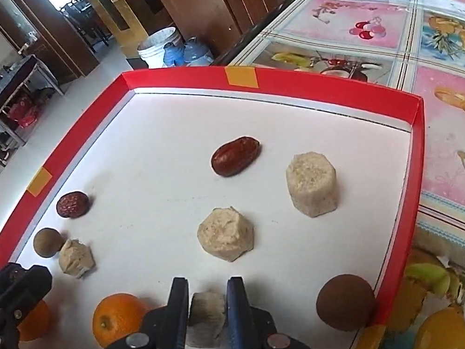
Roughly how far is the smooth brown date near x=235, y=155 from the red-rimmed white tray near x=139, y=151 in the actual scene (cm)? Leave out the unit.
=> 9.0
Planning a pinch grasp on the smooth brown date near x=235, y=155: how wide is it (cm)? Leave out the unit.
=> 1.8
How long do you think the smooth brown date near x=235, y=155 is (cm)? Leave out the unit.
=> 3.2
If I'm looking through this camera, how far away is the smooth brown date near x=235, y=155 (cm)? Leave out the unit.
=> 16.1
